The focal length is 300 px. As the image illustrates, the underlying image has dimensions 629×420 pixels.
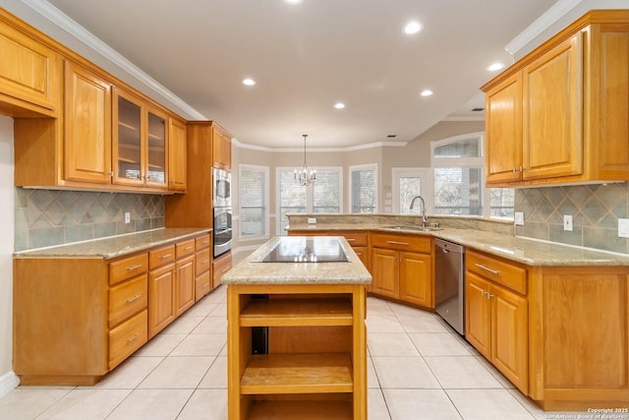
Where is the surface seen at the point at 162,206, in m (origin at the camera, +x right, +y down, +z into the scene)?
(-1.97, -0.05, 3.82)

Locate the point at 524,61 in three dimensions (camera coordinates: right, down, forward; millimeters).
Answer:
(1485, -1050, 2088)

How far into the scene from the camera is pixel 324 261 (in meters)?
1.68

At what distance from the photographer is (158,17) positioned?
2209 mm

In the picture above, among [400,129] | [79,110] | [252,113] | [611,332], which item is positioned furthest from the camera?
[400,129]

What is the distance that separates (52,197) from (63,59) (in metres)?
0.99

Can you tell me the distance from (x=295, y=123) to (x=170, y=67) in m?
2.48

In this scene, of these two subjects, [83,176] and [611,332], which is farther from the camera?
[83,176]

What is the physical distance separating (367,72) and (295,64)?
80 cm

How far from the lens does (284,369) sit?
5.02ft

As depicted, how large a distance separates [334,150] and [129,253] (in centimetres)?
594

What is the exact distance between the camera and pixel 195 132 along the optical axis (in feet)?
12.6

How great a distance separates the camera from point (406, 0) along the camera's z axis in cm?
207

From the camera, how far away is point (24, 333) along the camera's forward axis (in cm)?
194

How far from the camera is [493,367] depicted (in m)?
2.18

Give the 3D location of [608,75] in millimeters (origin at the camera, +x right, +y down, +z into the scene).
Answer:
(1668, -763, 1672)

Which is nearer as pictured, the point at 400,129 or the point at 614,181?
the point at 614,181

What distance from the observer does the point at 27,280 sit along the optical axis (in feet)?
6.36

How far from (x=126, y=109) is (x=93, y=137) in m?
0.52

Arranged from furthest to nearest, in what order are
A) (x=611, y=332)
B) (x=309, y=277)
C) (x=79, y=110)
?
(x=79, y=110)
(x=611, y=332)
(x=309, y=277)

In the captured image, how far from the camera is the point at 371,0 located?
207 cm

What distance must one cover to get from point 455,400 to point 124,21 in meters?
3.53

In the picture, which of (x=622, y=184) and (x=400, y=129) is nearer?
(x=622, y=184)
